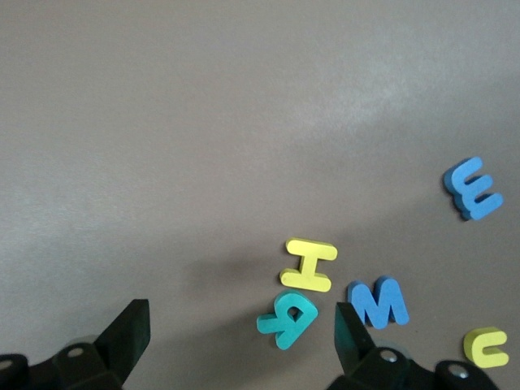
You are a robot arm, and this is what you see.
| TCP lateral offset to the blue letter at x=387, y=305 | right by 4 inches |
